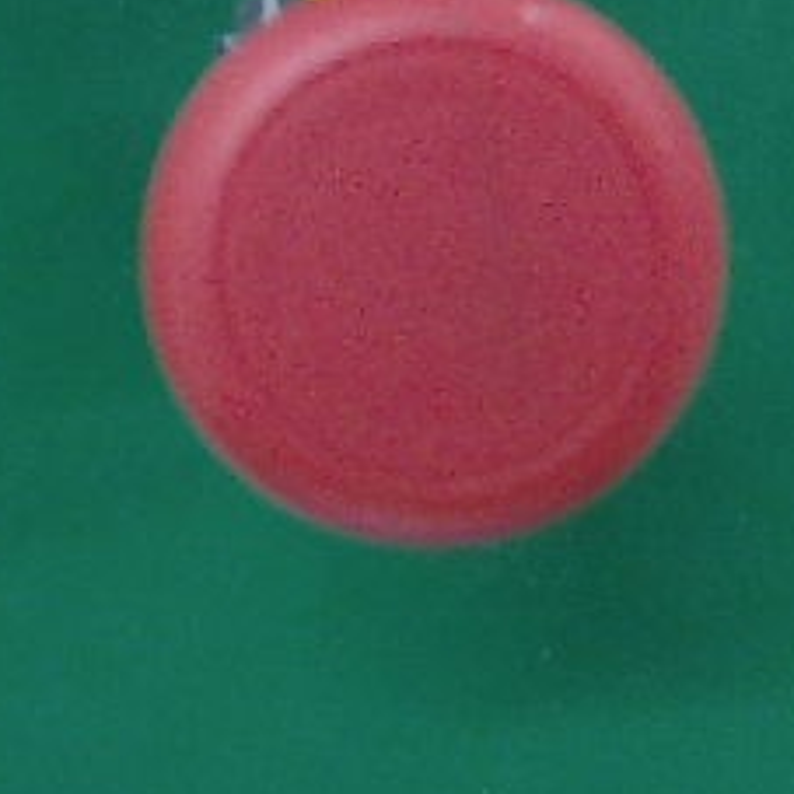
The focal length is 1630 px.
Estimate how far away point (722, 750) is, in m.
0.184
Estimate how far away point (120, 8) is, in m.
0.175
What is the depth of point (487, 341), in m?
0.152
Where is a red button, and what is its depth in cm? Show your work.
Position in the image: (435, 232)
Endpoints: (145, 257), (725, 257)
Size in pixels = 725 − 145 = 580 px
Physical size ≈ 5.8 cm
Depth = focal length × physical size / size in pixels = 1630 × 5.8 / 580 = 16.3 cm
